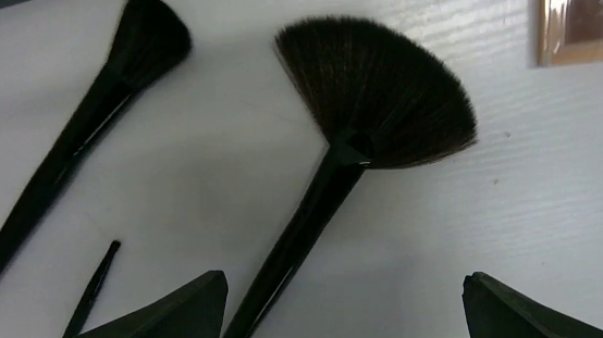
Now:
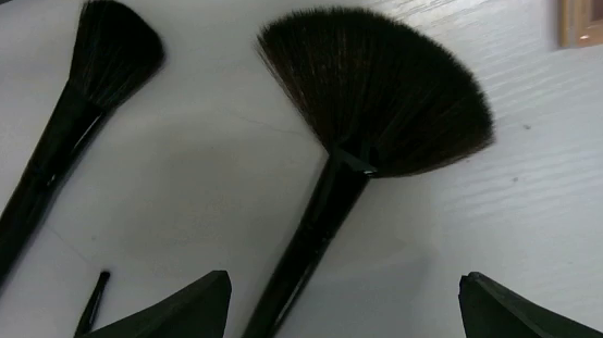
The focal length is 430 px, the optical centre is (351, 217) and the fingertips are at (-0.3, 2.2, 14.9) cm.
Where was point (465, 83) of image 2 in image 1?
[453, 88]
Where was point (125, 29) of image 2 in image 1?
[161, 23]
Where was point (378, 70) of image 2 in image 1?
[378, 73]
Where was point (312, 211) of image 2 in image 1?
[310, 196]
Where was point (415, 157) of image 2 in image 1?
[406, 151]
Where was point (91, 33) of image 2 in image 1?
[132, 23]
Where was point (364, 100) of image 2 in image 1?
[364, 98]
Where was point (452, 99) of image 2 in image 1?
[441, 101]
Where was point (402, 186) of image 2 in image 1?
[393, 179]
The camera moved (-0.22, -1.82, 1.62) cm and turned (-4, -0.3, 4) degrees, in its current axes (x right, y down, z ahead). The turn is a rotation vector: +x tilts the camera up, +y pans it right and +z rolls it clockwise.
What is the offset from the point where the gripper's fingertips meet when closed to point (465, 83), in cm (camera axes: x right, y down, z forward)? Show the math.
Match in image 1: (453, 88)
Lens distortion: small
Corrected for the turn = (453, 88) rotated by (4, 0.3, -4) degrees = (447, 47)
Disparity in y = 47 - 83 = -36 px
Pixels from centre = 47 - 217 = -170 px
Depth = (focal length × move down - pixels from centre × move ahead) / disparity = (430 × (-1.82) - (-170) × 1.62) / (-36) = (-782.6 - (-275.4)) / (-36) = -507.2 / (-36) = 14.1 cm
Right of the camera = (x - centre x) × depth / focal length = (465 - 351) × 14.1 / 430 = 3.7 cm
Down from the camera = (y - centre y) × depth / focal length = (83 - 217) × 14.1 / 430 = -4.4 cm
From the fingertips = (right, down, depth) - fingertips = (3.7, -4.4, 14.1) - (-0.3, 2.2, 14.9) = (4.0, -6.6, -0.8) cm
Is that point where the fingertips would close? no
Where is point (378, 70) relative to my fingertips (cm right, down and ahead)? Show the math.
Match in image 1: (378, 73)
Lens distortion: small
Corrected for the turn = (378, 73) rotated by (4, 0.3, -4) degrees = (370, 37)
Disparity in y = 37 - 70 = -33 px
Pixels from centre = 37 - 217 = -180 px
Depth = (focal length × move down - pixels from centre × move ahead) / disparity = (430 × (-1.82) - (-180) × 1.62) / (-33) = (-782.6 - (-291.6)) / (-33) = -491 / (-33) = 14.9 cm
Right of the camera = (x - centre x) × depth / focal length = (378 - 351) × 14.9 / 430 = 0.9 cm
Down from the camera = (y - centre y) × depth / focal length = (70 - 217) × 14.9 / 430 = -5.1 cm
From the fingertips = (right, down, depth) - fingertips = (0.9, -5.1, 14.9) - (-0.3, 2.2, 14.9) = (1.2, -7.3, 0.0) cm
Is that point where the fingertips would close? no
